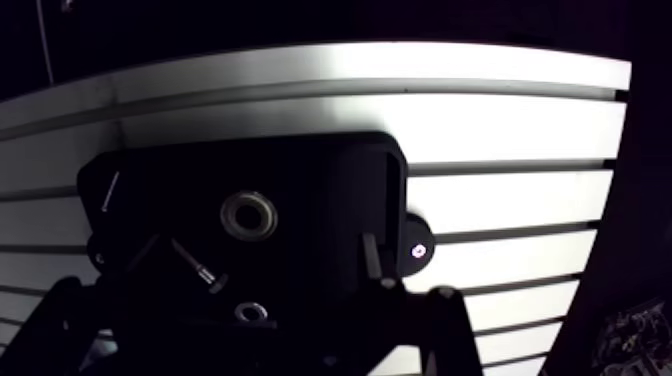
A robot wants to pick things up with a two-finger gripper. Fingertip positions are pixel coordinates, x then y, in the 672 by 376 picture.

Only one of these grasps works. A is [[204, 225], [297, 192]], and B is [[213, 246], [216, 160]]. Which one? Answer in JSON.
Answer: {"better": "A", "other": "slips"}

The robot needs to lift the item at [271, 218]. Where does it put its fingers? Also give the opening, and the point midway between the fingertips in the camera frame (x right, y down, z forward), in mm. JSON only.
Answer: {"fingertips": [[206, 197], [293, 228]], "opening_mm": 55, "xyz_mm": [-49, 9, 224]}

